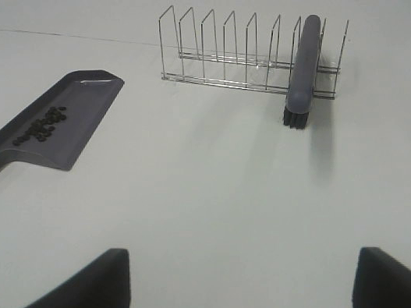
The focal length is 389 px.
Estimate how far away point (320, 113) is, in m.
0.61
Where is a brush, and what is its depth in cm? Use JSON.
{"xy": [303, 66], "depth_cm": 50.1}
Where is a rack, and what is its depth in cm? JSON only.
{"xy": [226, 50], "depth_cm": 74.3}
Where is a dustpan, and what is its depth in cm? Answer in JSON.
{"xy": [78, 117], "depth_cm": 58.9}
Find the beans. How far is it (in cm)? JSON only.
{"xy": [41, 126], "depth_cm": 57.0}
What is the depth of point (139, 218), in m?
0.46
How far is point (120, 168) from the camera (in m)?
0.52
